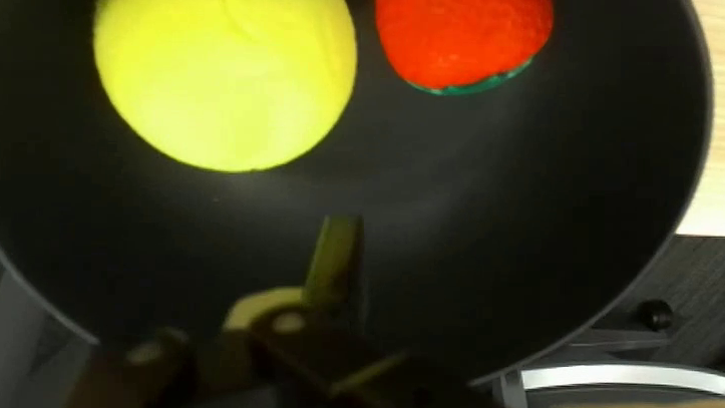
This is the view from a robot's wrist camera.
| how much farther pixel (x=361, y=46) is than pixel (x=672, y=79) | 53 millimetres. |
| distance from camera to pixel (x=234, y=87) | 155 millimetres. |
| range delta pixel (x=413, y=151) minus pixel (x=58, y=154) | 50 millimetres. |
| the yellow ball at pixel (x=226, y=43) camera distance | 151 millimetres. |
